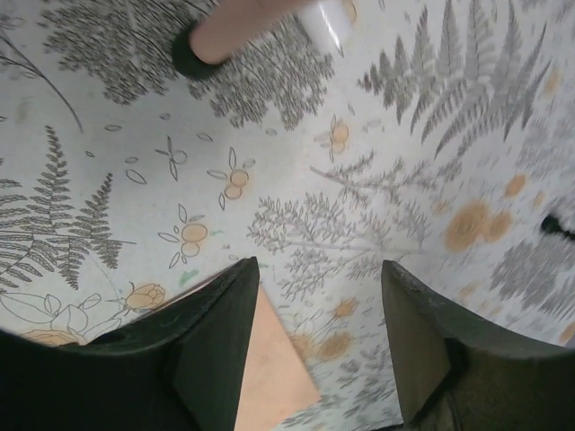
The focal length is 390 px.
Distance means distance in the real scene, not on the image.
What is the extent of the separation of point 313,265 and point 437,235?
0.108 m

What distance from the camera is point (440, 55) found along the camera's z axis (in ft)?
0.708

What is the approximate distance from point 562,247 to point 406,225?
241 millimetres

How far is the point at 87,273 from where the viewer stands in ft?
0.631

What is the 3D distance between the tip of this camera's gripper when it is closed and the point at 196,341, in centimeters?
7.3

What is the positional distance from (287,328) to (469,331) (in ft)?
0.658

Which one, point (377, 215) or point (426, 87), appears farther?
point (377, 215)

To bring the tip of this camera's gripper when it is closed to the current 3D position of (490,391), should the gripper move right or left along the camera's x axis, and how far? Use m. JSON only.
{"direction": "right", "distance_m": 0.017}

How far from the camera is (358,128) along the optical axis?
21.6 cm

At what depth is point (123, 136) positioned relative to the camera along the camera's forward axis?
17.1 cm

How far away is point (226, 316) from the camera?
105mm

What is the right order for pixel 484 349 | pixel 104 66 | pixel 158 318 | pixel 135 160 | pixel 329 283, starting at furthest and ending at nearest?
pixel 329 283 > pixel 135 160 > pixel 104 66 > pixel 158 318 > pixel 484 349

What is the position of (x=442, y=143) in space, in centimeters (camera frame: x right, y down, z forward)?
(10.3, -4.8, 24.7)

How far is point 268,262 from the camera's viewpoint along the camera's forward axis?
233 millimetres

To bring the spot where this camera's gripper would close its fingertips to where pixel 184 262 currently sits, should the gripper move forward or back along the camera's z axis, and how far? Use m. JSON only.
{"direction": "forward", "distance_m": 0.062}

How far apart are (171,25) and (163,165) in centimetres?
5.9

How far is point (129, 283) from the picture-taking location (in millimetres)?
203

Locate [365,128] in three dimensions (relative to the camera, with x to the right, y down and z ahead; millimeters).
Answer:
(45, -50, 218)

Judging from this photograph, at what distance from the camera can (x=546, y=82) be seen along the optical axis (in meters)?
0.262

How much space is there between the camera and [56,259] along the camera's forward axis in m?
0.184

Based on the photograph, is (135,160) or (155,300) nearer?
(135,160)

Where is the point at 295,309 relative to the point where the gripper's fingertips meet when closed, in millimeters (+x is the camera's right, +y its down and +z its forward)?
(-6, 43, 113)

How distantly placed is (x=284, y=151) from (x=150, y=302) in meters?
0.108

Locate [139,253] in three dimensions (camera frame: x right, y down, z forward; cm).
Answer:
(-7.3, 1.9, 19.8)

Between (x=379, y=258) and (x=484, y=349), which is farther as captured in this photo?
(x=379, y=258)

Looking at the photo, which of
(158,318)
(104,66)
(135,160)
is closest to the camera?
(158,318)
